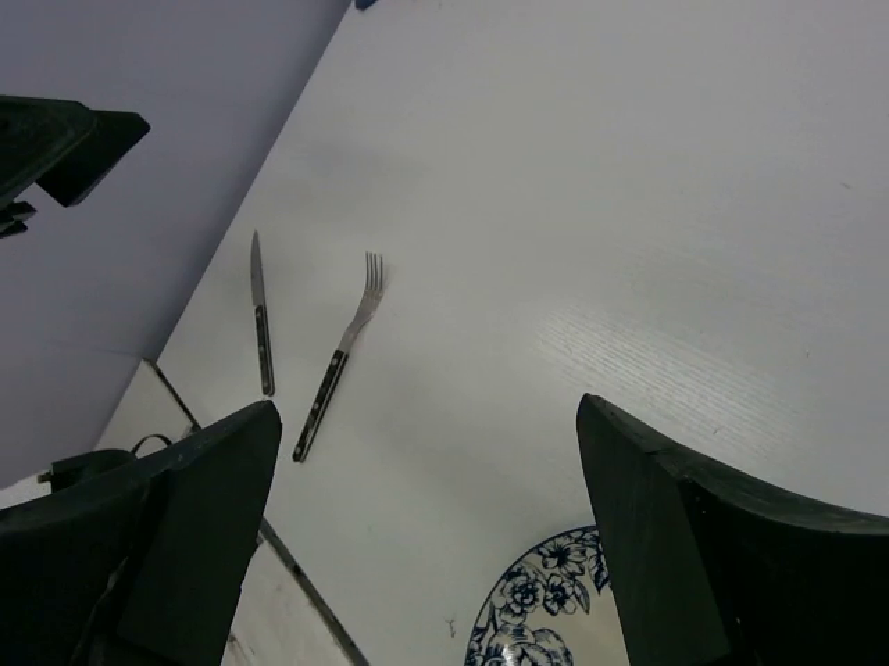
How far forward until the jaws are level with the fork at (375,283) (inches)? Roughly is fine. Format: JSON
Answer:
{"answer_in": 12}
In which direction and by how much should the end effector translate sideways to align with the plate at (547,613) (inches)? Roughly is fine. Format: JSON Use signs: + is right.
Answer:
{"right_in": 3}
Tell me whether the fork at (375,283) is left or right of the end effector. Format: JSON
Answer:
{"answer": "left"}
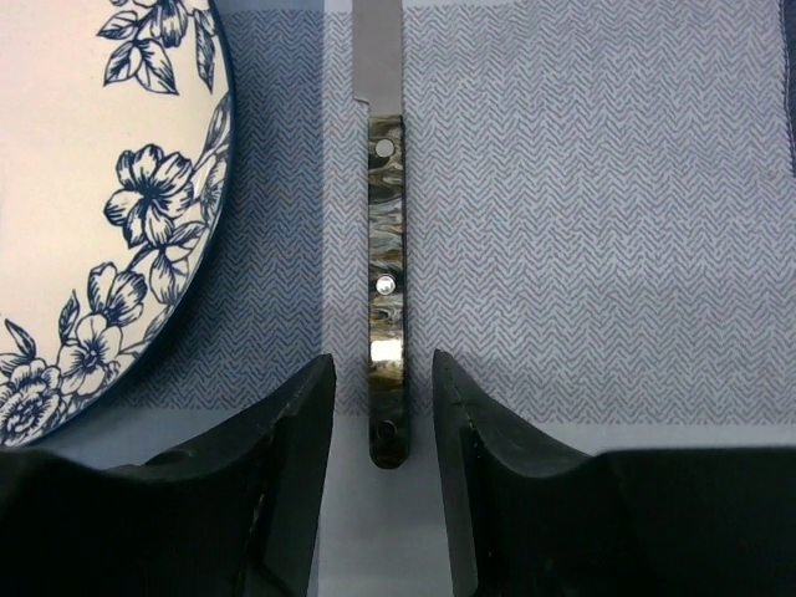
How far forward until the jaws are level with the plate at (117,102) (inches)? Roughly is fine. Format: JSON
Answer:
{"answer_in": 3}
In which direction and by how much should the end effector translate sideways to align with the plate at (117,102) (inches)? Roughly is fine. Format: JSON Count right as positive.
Answer:
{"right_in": -4}
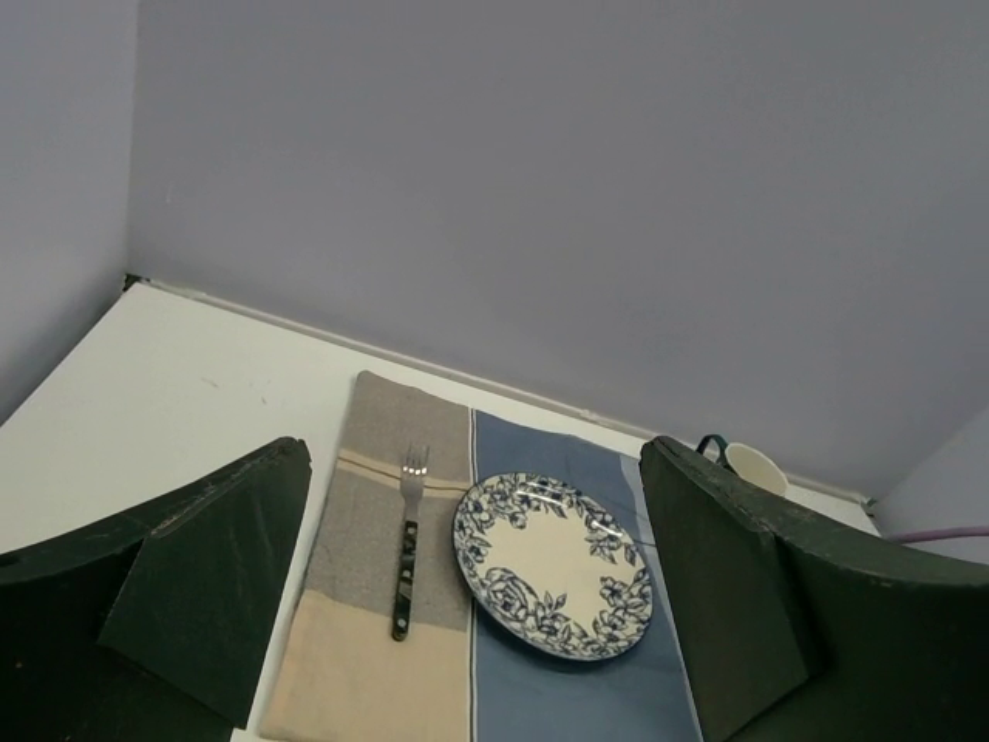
In which direction and by how much should the end effector translate sideways to align with the placemat at (461,680) (inches)? Roughly is fine. Format: JSON Positive means right.
Answer:
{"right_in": -1}
